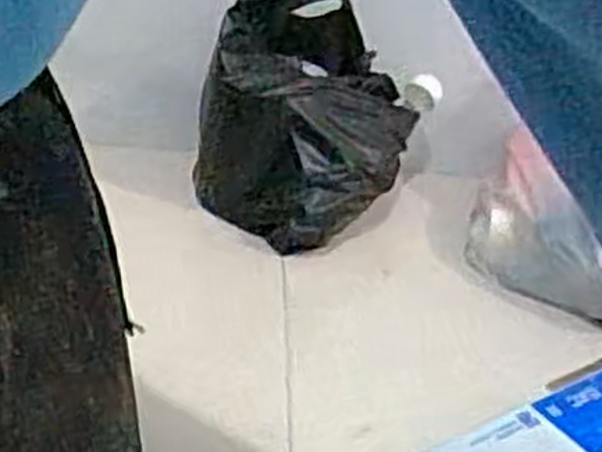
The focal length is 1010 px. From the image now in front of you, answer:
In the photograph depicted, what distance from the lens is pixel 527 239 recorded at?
0.826m

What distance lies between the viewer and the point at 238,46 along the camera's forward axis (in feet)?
2.851

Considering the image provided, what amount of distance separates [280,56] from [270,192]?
0.390 ft

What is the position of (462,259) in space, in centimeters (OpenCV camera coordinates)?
(13.8, 2.8, 89.7)

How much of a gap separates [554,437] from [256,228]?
12.89 inches

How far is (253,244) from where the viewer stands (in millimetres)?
860

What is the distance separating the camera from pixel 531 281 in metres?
0.817

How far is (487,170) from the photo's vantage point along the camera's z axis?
3.010 feet

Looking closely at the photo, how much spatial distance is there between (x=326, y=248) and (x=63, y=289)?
447 mm

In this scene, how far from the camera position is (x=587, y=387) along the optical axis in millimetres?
674

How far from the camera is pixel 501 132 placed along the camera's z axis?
0.904 m

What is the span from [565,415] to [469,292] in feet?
0.764

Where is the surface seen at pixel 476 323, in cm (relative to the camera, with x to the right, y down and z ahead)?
(14.1, 7.8, 85.0)

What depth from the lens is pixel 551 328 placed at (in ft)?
2.672

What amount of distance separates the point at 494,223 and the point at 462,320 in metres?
0.084

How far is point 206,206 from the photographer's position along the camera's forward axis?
891 millimetres

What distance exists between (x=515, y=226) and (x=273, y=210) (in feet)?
0.647

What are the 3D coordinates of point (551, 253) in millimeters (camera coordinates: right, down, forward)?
(192, 20, 809)
